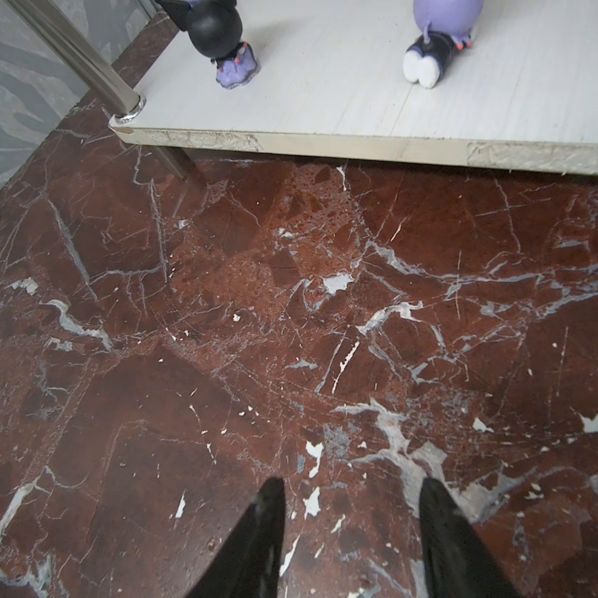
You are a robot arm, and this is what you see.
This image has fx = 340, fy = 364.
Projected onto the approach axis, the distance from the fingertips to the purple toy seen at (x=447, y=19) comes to 14.9 cm.
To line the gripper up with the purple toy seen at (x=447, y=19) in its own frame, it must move 13.1 cm up.
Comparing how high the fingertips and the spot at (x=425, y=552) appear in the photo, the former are higher.
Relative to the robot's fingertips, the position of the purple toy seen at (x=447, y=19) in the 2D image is higher.
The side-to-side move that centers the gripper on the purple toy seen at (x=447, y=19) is 4.8 cm right.
